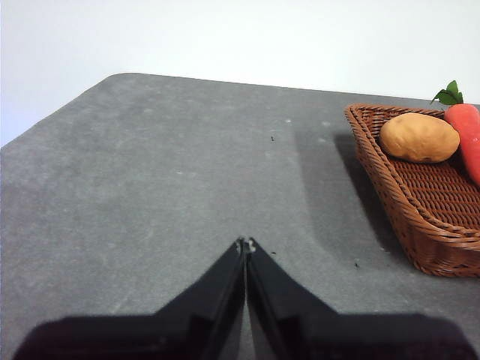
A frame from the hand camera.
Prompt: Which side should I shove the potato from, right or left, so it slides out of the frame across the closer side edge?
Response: left

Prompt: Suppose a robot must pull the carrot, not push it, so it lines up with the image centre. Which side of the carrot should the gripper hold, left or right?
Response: left

